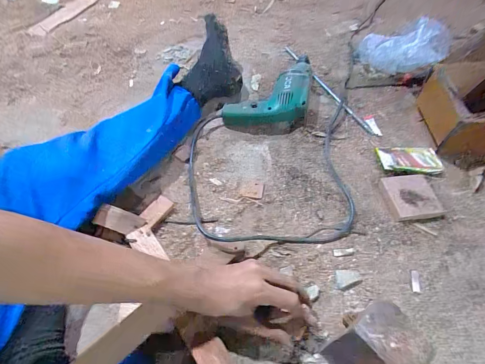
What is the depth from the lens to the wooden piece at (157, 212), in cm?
49.5
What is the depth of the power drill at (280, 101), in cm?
61.5
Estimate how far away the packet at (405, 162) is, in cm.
51.8
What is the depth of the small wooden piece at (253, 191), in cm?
51.0
